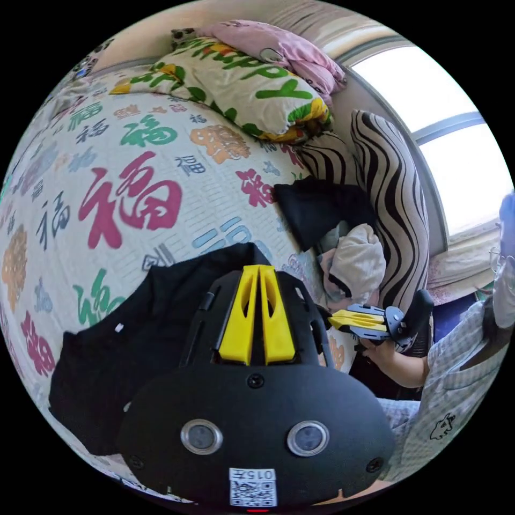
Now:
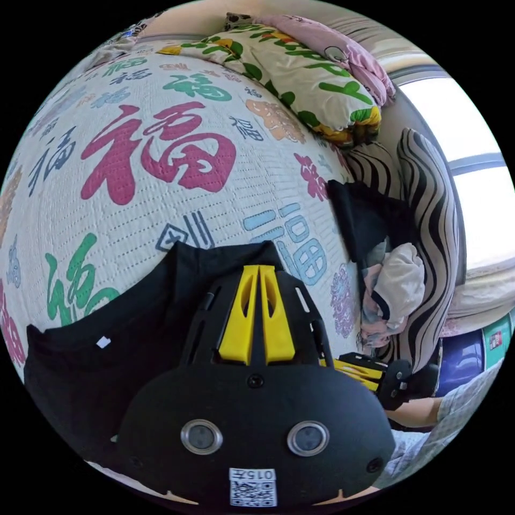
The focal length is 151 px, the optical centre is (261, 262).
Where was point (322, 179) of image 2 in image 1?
[268, 185]
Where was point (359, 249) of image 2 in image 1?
[307, 239]
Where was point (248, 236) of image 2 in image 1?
[198, 252]
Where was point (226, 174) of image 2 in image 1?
[176, 212]
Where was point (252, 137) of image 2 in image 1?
[195, 171]
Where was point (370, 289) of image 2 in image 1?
[327, 272]
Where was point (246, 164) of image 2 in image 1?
[191, 199]
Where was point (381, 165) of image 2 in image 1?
[333, 154]
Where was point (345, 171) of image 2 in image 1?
[298, 168]
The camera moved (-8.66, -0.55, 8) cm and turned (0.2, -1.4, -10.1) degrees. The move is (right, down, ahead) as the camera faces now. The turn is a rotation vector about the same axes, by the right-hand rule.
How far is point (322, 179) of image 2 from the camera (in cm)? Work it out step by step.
Match in image 1: (268, 185)
Lens distortion: too large to triangulate
Estimated depth ≈ 32.4 cm
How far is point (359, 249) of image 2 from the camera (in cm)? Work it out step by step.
Match in image 1: (307, 239)
Lens distortion: too large to triangulate
Estimated depth ≈ 30.5 cm
